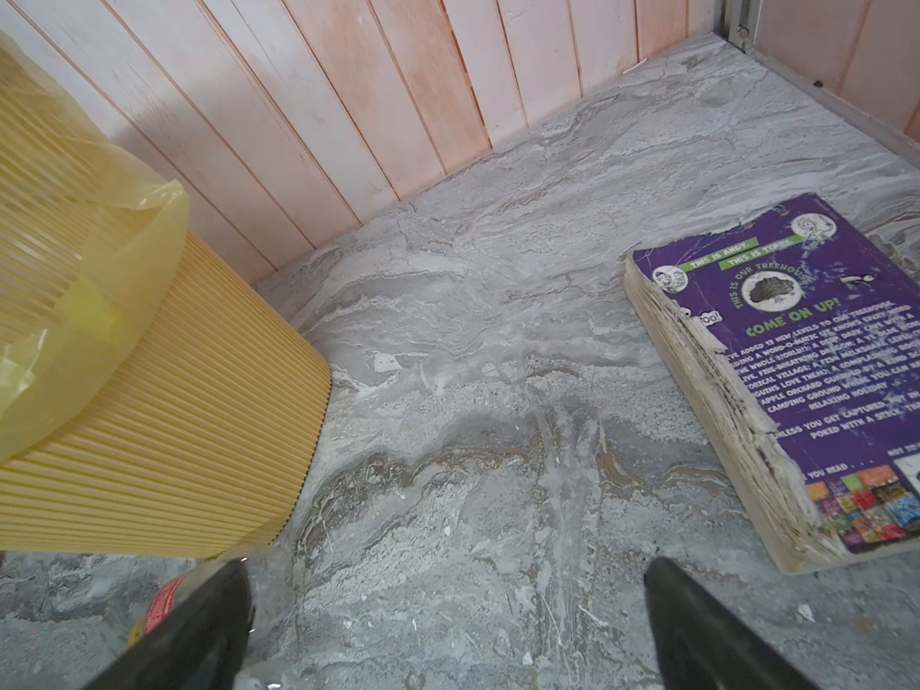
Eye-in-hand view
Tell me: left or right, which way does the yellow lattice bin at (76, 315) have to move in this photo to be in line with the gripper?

Right.

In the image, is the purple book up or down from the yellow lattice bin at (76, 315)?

Down.

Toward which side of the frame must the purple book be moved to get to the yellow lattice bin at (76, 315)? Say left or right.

Left.

